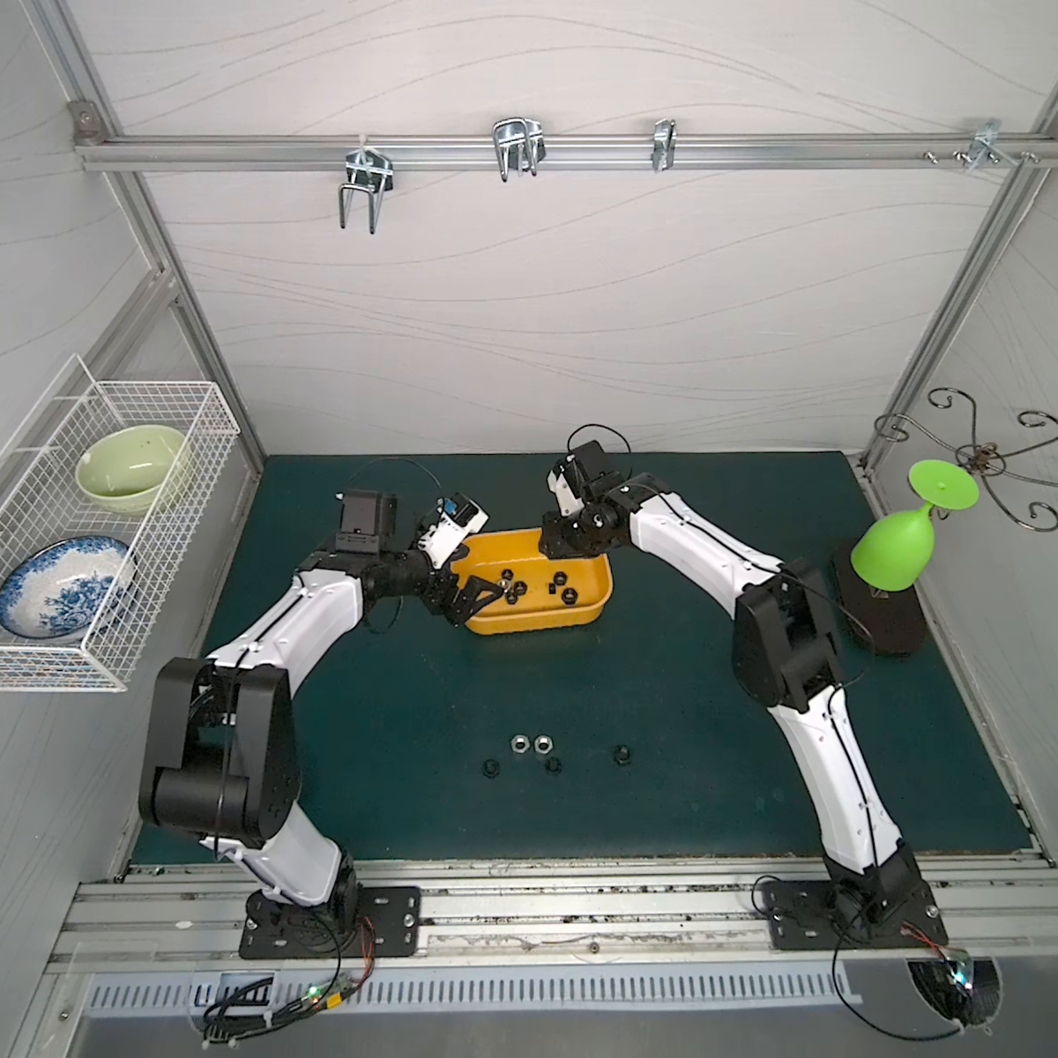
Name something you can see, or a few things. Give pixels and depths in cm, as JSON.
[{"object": "black cylinder stand", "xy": [904, 621], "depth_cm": 99.8}, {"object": "metal double hook", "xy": [368, 169], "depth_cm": 79.8}, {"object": "metal bracket hook", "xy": [987, 143], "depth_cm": 78.0}, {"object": "green ceramic bowl", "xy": [122, 470], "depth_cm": 73.2}, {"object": "small metal hook", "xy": [662, 156], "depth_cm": 79.1}, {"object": "green plastic goblet", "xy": [894, 552], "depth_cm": 80.3}]
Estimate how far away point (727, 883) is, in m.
0.787
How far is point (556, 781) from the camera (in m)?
0.861
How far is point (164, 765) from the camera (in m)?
0.463
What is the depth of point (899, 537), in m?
0.794
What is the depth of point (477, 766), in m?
0.868
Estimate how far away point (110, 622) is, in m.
0.580
